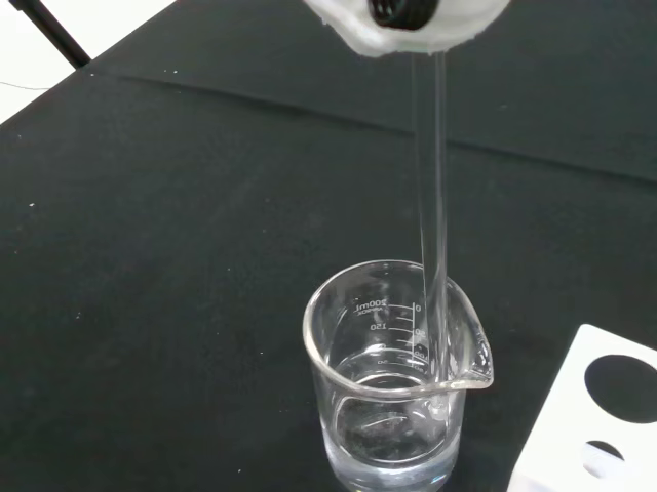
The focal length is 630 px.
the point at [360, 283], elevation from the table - 9.0cm.
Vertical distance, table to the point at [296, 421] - 0.0cm.
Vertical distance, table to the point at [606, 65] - 0.0cm.
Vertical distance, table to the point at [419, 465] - 4.0cm.
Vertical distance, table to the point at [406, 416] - 6.1cm.
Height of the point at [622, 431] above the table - 8.7cm.
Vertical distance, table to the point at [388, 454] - 4.5cm.
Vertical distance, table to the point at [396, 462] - 4.3cm.
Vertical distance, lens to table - 29.2cm.
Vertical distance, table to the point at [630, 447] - 8.7cm.
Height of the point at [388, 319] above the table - 6.4cm.
